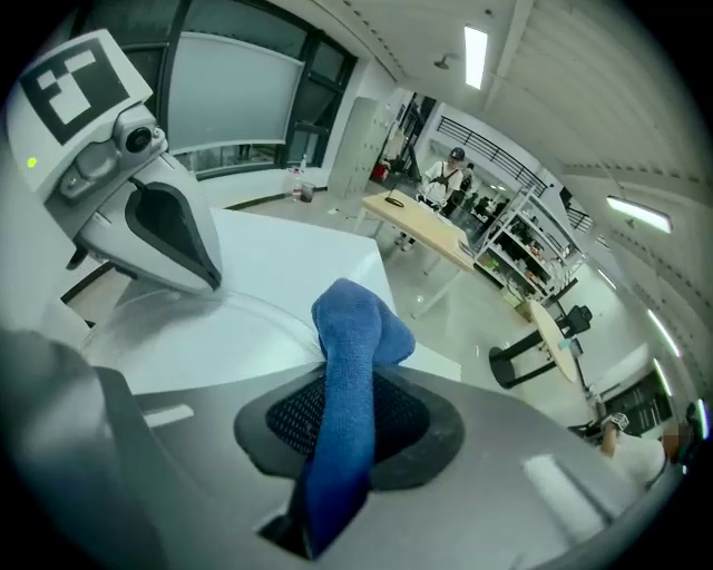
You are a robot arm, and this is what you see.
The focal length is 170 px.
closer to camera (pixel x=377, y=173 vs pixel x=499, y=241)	Pixel x=499, y=241
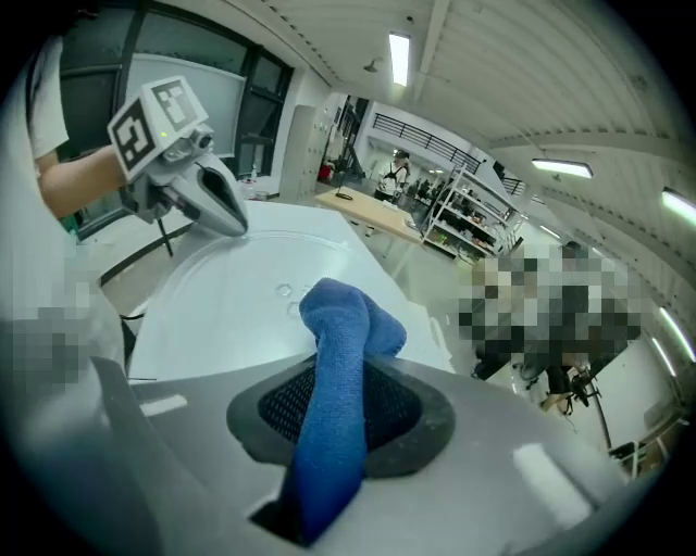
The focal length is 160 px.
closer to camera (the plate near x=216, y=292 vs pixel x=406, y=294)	The plate near x=216, y=292
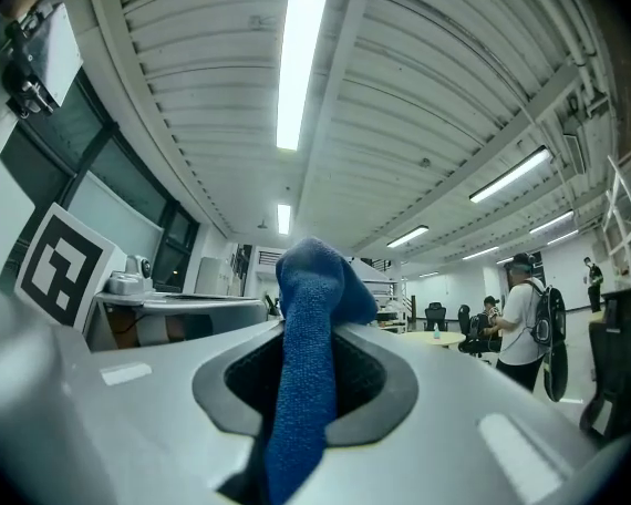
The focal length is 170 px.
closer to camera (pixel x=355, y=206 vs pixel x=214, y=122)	Pixel x=214, y=122
